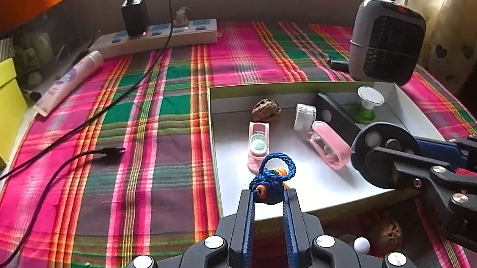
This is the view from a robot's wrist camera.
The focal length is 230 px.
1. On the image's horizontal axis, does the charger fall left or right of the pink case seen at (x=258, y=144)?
left
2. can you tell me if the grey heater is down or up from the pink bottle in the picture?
up
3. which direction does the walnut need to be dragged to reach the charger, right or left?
left
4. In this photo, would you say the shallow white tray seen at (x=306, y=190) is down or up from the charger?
down
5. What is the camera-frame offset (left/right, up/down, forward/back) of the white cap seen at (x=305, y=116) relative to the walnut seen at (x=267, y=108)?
0.037 m right, 0.007 m down and 0.002 m forward
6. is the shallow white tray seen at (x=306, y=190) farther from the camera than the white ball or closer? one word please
farther
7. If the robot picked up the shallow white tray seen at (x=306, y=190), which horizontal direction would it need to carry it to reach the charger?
left
